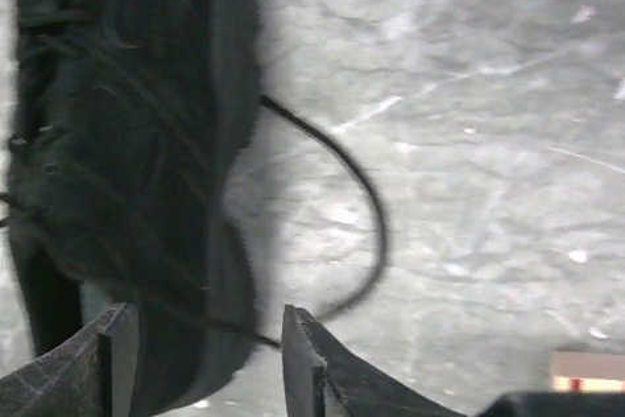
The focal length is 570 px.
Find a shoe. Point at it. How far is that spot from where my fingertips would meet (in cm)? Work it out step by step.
Where the fingertips would meet: pixel (209, 317), depth ≈ 14.9 cm
Shoe: pixel (137, 20), depth ≈ 22.5 cm
Forward = object depth - fingertip depth = 22.5 - 14.9 = 7.6 cm
Right of the fingertips ≈ -3.1 cm
Down from the fingertips ≈ -10.7 cm
Total distance = √(forward² + right² + down²) = √(7.6² + (-3.1)² + (-10.7)²) = 13.5 cm
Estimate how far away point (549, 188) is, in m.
0.233
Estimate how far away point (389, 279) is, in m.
0.274
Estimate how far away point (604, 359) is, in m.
0.238
